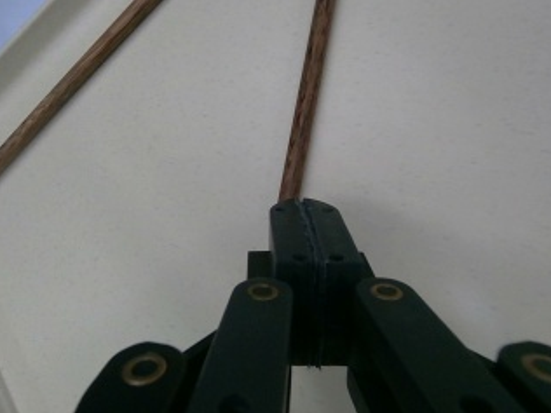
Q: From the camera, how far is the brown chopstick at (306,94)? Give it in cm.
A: The camera is 12.5 cm from the brown chopstick at (306,94).
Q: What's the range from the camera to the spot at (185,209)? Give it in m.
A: About 0.130 m.
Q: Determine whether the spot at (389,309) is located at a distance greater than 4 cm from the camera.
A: Yes
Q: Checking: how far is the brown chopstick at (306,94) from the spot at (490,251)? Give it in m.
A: I get 0.072 m.
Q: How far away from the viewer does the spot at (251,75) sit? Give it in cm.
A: Maybe 13.5 cm.
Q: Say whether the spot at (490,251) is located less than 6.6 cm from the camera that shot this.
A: No
